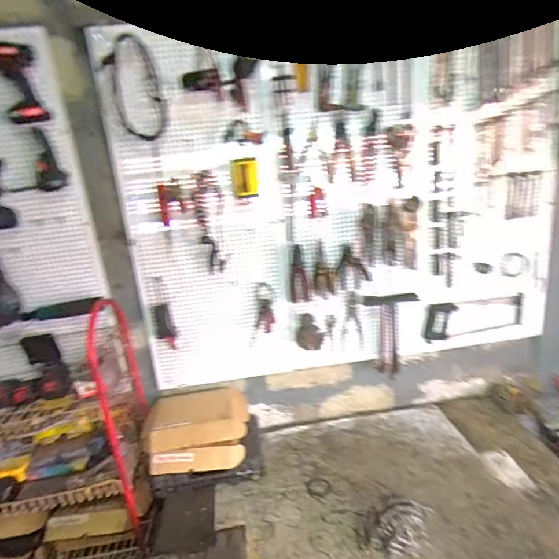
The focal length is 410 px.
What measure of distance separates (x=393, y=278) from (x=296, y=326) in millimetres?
402

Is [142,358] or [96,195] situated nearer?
[96,195]

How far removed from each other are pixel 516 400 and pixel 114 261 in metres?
1.629

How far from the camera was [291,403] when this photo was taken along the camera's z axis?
5.533 ft

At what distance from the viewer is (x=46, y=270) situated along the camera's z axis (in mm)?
1355

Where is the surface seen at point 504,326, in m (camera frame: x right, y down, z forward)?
(0.899, 0.186, 1.634)

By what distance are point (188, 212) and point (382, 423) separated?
3.622 feet

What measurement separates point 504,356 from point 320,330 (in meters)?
0.898

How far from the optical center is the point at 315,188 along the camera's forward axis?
137.9cm

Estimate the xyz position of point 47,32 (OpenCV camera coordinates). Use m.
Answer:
(-0.631, -0.671, 1.110)

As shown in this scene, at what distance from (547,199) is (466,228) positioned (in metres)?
0.321

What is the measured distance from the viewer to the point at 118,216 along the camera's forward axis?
1414mm

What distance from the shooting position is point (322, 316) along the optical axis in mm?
1521

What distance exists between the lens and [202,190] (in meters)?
1.317

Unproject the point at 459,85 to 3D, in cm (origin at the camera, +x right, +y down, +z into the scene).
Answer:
(58.6, -63.1, 132.8)

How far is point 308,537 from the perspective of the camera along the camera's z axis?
1.169m

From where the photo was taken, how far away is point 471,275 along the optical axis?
60.69 inches

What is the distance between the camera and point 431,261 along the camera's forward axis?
1501mm

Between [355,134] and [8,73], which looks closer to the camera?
[8,73]

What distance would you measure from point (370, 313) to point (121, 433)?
0.993 m

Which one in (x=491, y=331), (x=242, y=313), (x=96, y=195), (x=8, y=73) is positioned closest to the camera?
(x=8, y=73)

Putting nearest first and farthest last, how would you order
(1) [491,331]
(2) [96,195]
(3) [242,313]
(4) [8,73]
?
1. (4) [8,73]
2. (2) [96,195]
3. (3) [242,313]
4. (1) [491,331]
